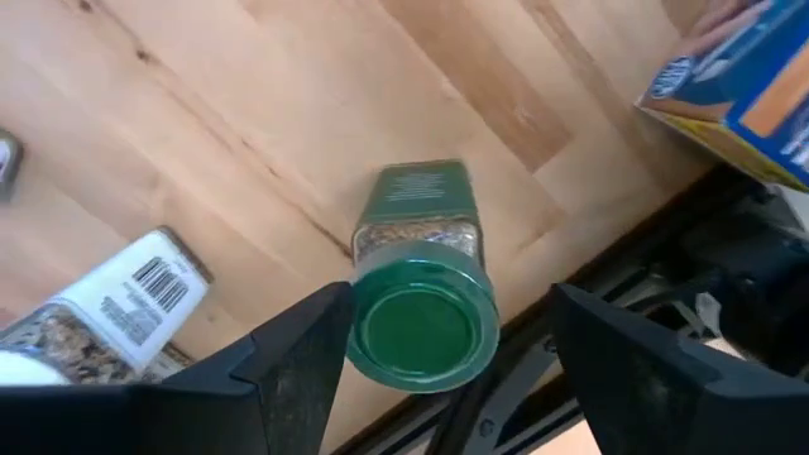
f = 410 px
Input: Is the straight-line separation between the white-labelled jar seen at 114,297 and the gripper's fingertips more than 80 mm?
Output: Yes.
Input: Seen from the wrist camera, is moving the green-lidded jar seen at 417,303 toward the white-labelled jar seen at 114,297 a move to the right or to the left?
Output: Left.
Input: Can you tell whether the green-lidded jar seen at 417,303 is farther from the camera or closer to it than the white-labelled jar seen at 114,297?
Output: Closer.
